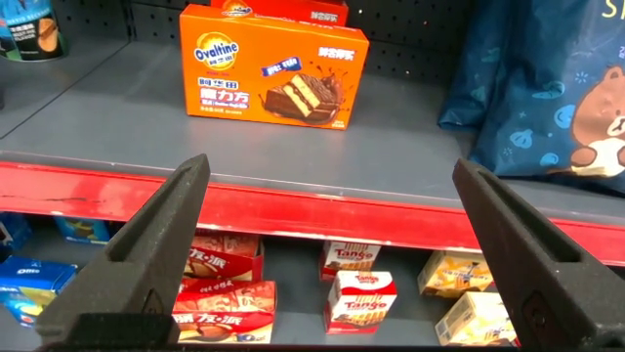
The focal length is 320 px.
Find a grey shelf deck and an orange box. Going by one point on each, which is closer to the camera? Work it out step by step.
Grey shelf deck: pixel (291, 254), depth ≈ 70.2 cm
Orange box: pixel (271, 68), depth ≈ 31.2 cm
Comparison: 31.2 < 70.2
Answer: orange box
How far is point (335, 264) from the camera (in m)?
0.65
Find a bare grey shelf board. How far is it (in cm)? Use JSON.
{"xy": [122, 126], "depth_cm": 31.0}
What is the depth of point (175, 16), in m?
0.46
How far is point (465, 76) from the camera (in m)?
0.39
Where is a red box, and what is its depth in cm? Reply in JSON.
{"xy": [227, 253], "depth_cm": 55.3}
